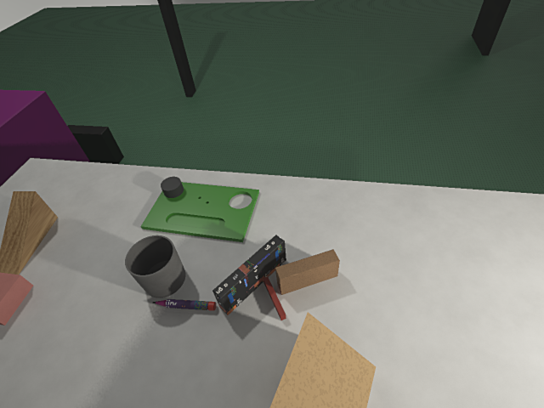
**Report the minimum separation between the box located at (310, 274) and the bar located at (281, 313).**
0.009 m

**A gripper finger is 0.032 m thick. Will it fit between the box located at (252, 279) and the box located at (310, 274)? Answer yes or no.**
no

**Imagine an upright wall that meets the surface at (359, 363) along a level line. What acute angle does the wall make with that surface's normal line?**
42 deg

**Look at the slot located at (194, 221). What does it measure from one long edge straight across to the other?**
0.030 m

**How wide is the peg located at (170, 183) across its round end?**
0.043 m

